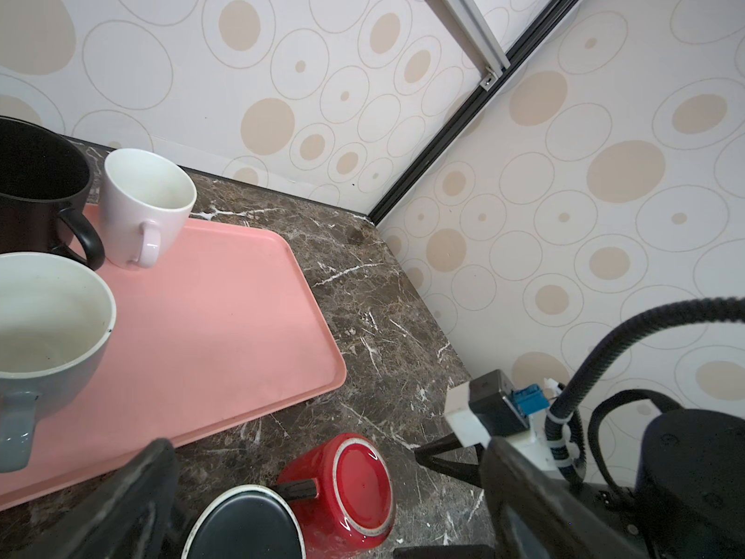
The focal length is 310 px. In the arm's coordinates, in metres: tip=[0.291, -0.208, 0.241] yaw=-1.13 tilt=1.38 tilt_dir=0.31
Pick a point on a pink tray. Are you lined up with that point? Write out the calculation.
Pink tray: pixel (224, 350)
Spot straight below the gripper: below the image
Error right in the image ~ 0.011 m
Error up in the image ~ 0.186 m
Image right, in the arm's axes = (cos(yaw), sin(yaw)) = (cos(-1.13), sin(-1.13)) = (0.427, -0.904)
Image up, in the arm's axes = (-sin(yaw), cos(yaw)) = (0.904, 0.427)
Move = error right * image right + error up * image up = 0.011 * (0.427, -0.904) + 0.186 * (0.904, 0.427) = (0.173, 0.069) m
New position = tip + move = (0.291, -0.208) + (0.173, 0.069) = (0.464, -0.139) m
Distance to move = sqrt(0.173**2 + 0.069**2) = 0.186 m
Lined up (within 0.02 m)? 0.186 >= 0.02, so no
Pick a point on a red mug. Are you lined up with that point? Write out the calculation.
Red mug: pixel (345, 521)
Spot straight below the gripper: below the image
Error right in the image ~ 0.118 m
Error up in the image ~ 0.032 m
Image right, in the arm's axes = (cos(yaw), sin(yaw)) = (cos(-1.13), sin(-1.13)) = (0.427, -0.904)
Image up, in the arm's axes = (-sin(yaw), cos(yaw)) = (0.904, 0.427)
Move = error right * image right + error up * image up = 0.118 * (0.427, -0.904) + 0.032 * (0.904, 0.427) = (0.079, -0.093) m
New position = tip + move = (0.291, -0.208) + (0.079, -0.093) = (0.370, -0.301) m
Distance to move = sqrt(0.079**2 + (-0.093)**2) = 0.122 m
Lined up (within 0.02 m)? 0.122 >= 0.02, so no
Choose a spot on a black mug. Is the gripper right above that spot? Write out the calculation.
Black mug: pixel (16, 177)
Spot straight below the gripper: below the image
Error right in the image ~ -0.214 m
Error up in the image ~ 0.219 m
Image right, in the arm's axes = (cos(yaw), sin(yaw)) = (cos(-1.13), sin(-1.13)) = (0.427, -0.904)
Image up, in the arm's axes = (-sin(yaw), cos(yaw)) = (0.904, 0.427)
Move = error right * image right + error up * image up = -0.214 * (0.427, -0.904) + 0.219 * (0.904, 0.427) = (0.107, 0.287) m
New position = tip + move = (0.291, -0.208) + (0.107, 0.287) = (0.398, 0.079) m
Distance to move = sqrt(0.107**2 + 0.287**2) = 0.306 m
Lined up (within 0.02 m)? 0.306 >= 0.02, so no
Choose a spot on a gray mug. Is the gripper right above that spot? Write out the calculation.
Gray mug: pixel (22, 313)
Spot straight below the gripper: below the image
Error right in the image ~ -0.144 m
Error up in the image ~ 0.115 m
Image right, in the arm's axes = (cos(yaw), sin(yaw)) = (cos(-1.13), sin(-1.13)) = (0.427, -0.904)
Image up, in the arm's axes = (-sin(yaw), cos(yaw)) = (0.904, 0.427)
Move = error right * image right + error up * image up = -0.144 * (0.427, -0.904) + 0.115 * (0.904, 0.427) = (0.042, 0.179) m
New position = tip + move = (0.291, -0.208) + (0.042, 0.179) = (0.333, -0.029) m
Distance to move = sqrt(0.042**2 + 0.179**2) = 0.184 m
Lined up (within 0.02 m)? 0.184 >= 0.02, so no
